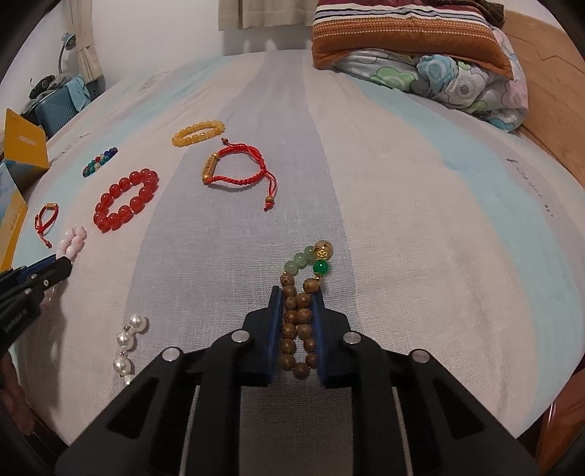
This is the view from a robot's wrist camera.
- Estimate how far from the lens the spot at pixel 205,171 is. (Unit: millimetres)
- 184 millimetres
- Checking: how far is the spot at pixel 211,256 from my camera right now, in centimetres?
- 13.5 centimetres
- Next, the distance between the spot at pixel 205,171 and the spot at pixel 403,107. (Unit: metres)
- 0.414 metres
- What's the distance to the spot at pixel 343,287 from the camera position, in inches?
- 4.9 inches
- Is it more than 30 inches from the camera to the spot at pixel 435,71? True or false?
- false
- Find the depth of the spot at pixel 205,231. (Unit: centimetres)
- 14.8 centimetres
